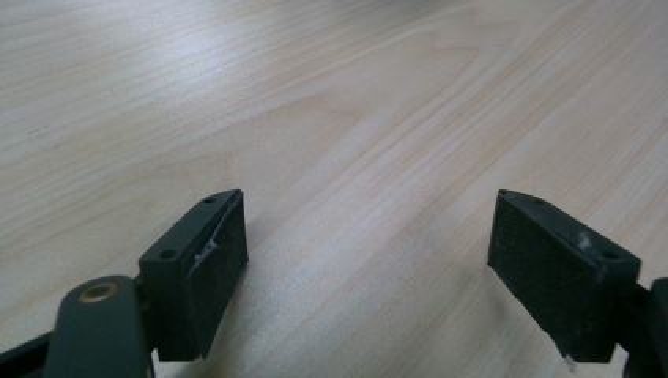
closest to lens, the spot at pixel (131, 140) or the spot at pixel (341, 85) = the spot at pixel (131, 140)
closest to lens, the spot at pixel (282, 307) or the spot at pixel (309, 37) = the spot at pixel (282, 307)
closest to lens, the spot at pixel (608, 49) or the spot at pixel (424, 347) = the spot at pixel (424, 347)
